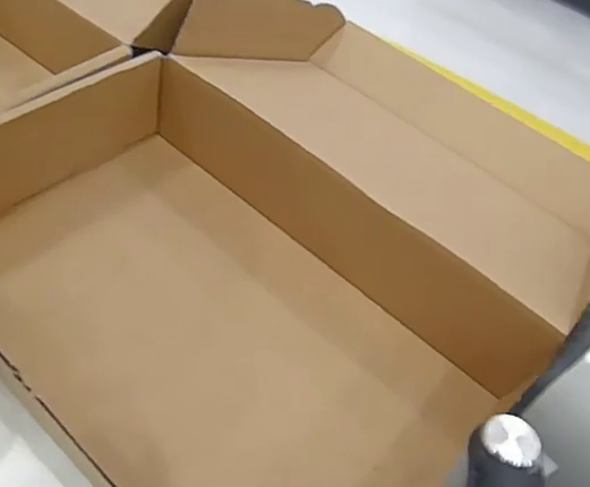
* **point <160, 282> depth value:** 33.9cm.
* **distance camera to point <544, 8>:** 265.4cm.
* **camera depth of the open brown cardboard box located at <368, 184>:** 34.7cm.
* **point <571, 172> distance to camera:** 49.9cm.
* **nearer of point <495, 24> and point <224, 427>:** Point <224, 427>.
